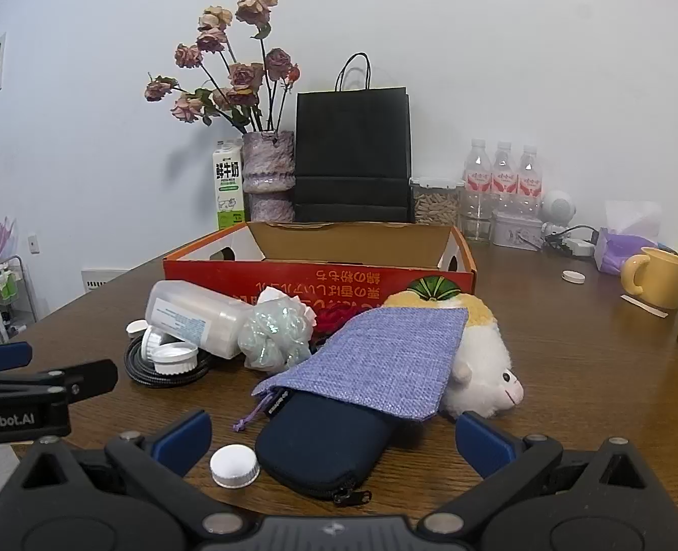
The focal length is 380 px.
Query: Is the plush toy at column 483, row 363 nearer to the camera than the toppled white bottle at column 193, row 320, or the other way round?
Result: Should be the plush toy.
Query: Now determine: the empty red box at column 319, row 282 or the purple pouch at column 384, row 358, which is farther from the camera?
Result: The empty red box is the more distant one.
Query: Tell me the distance from the viewpoint to pixel column 49, row 113. Round it.
Result: It's about 44 in away.
Query: Going by depth from the camera, is pixel column 253, row 290 the nearer one relative to pixel column 409, row 459?
Result: No.
